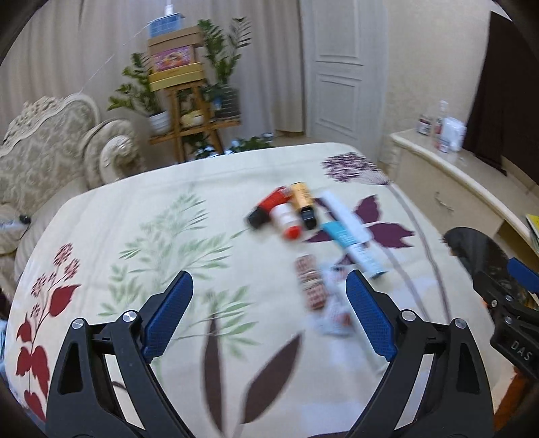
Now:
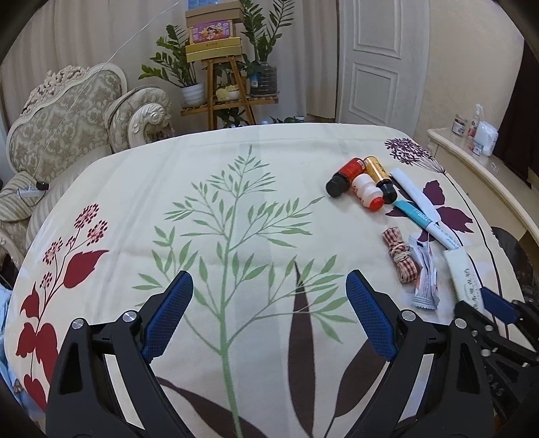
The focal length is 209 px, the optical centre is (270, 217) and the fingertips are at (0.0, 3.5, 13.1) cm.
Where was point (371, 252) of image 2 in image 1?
[281, 281]
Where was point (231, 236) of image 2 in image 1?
[166, 271]
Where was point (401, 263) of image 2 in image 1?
[307, 291]
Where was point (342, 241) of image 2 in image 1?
[254, 272]
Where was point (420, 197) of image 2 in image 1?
[348, 218]
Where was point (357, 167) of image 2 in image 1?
[279, 197]
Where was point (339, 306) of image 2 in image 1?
[245, 330]
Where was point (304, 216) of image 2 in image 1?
[225, 250]
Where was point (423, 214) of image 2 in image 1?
[348, 236]
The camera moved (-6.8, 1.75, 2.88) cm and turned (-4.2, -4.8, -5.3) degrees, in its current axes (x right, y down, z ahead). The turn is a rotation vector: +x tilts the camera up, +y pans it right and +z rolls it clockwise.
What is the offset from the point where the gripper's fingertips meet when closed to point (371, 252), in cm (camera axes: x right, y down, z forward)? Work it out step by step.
Same point in image 1: (281, 281)
Lens distortion: too large to triangulate
Estimated depth ≈ 16.9 cm
Right of the camera ≈ 9.0 cm
Down from the camera ≈ 3.1 cm
Offset = (right, down, depth) - fingertips = (9.0, 3.1, 16.9) - (0.0, 3.5, 13.1) = (9.0, -0.4, 3.8) cm
Is that point where the fingertips would close? no
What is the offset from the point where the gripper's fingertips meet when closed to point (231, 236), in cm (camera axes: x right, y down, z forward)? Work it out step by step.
Same point in image 1: (166, 271)
Lens distortion: too large to triangulate
Estimated depth ≈ 19.1 cm
Right of the camera = (x - centre x) · depth / focal length = (231 - 270) · 19.1 / 209 = -3.6 cm
Down from the camera = (y - centre y) · depth / focal length = (236 - 217) · 19.1 / 209 = 1.7 cm
Offset = (right, down, depth) - fingertips = (-3.6, 1.7, 19.1) - (0.0, 3.5, 13.1) = (-3.6, -1.8, 6.0) cm
Is that point where the fingertips would close? no
